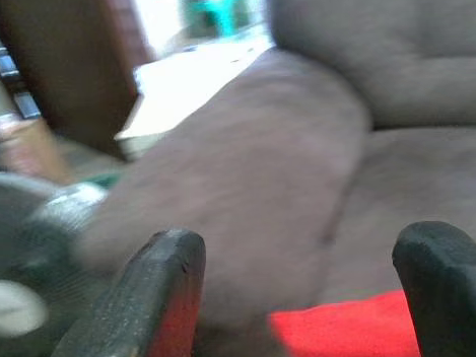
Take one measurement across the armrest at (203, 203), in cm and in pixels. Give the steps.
Real span ≈ 24.4 cm
Edges: (122, 178), (327, 241)
Apparent span = √((327 − 122)² + (241 − 178)²) = 214 px
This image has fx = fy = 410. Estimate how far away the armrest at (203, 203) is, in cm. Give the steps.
Distance from the camera = focal length × real span / apparent span = 410 × 24.4 / 214 = 46.7 cm
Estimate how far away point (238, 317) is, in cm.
38.1
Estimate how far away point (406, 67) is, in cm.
75.7
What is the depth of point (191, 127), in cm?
50.2
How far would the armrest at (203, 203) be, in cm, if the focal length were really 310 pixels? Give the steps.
Distance from the camera = focal length × real span / apparent span = 310 × 24.4 / 214 = 35.3 cm
